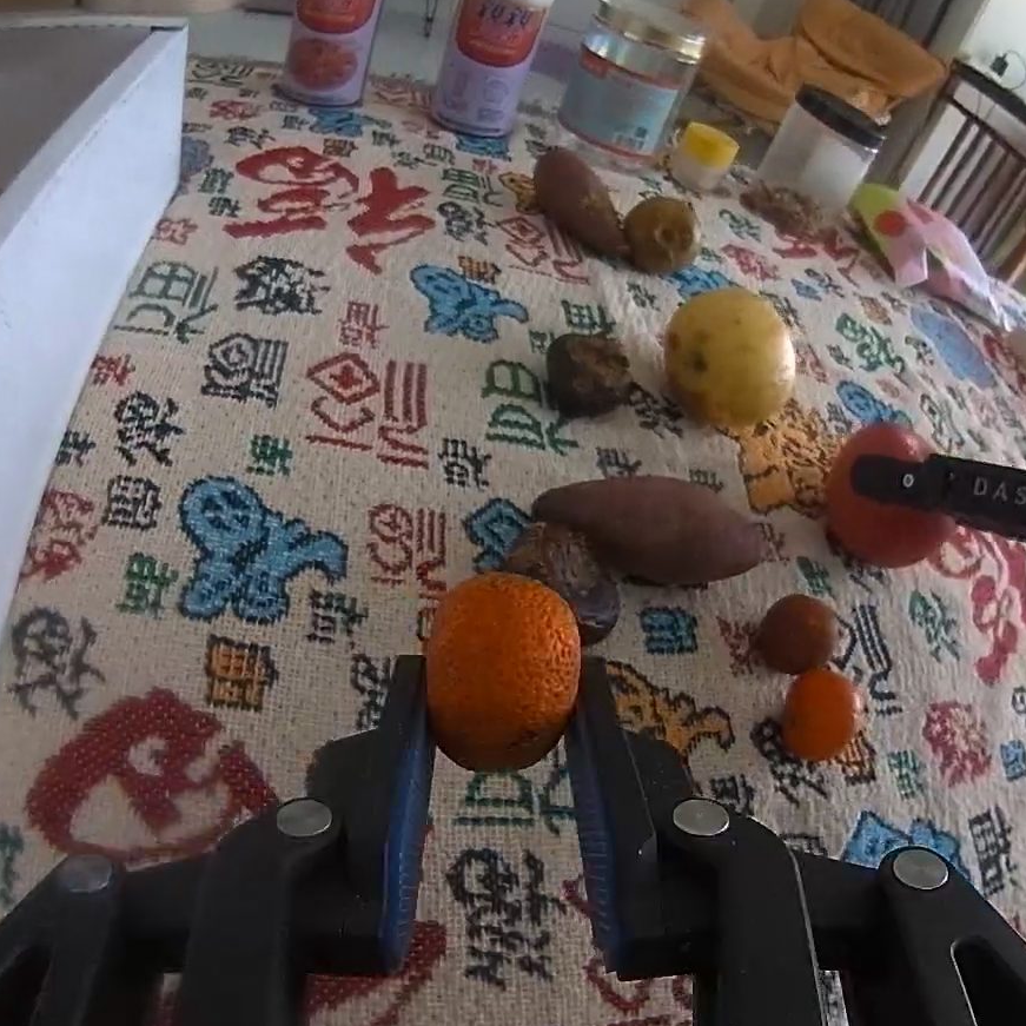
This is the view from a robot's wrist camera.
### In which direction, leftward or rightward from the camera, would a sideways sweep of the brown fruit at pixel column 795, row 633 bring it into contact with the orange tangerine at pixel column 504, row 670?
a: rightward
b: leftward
b

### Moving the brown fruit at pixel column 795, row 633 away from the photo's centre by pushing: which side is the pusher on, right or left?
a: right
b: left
b

